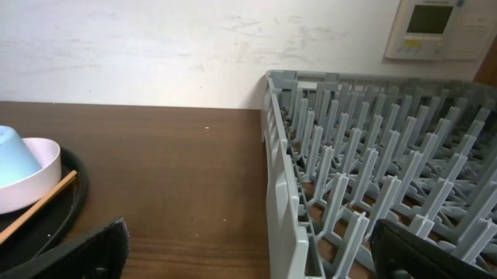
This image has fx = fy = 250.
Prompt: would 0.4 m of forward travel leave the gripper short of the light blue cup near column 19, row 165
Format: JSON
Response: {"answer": false}

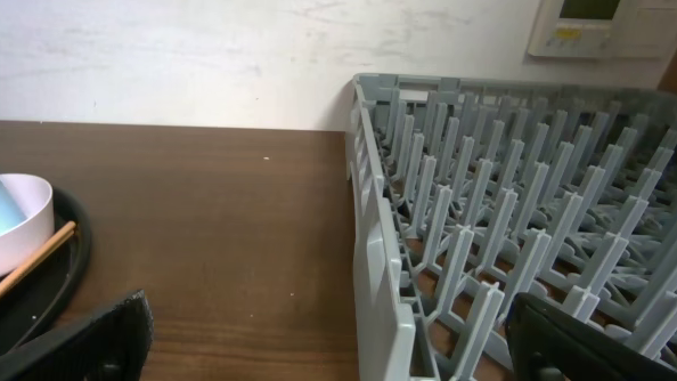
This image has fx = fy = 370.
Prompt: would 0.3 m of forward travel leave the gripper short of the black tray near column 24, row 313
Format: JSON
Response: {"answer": false}

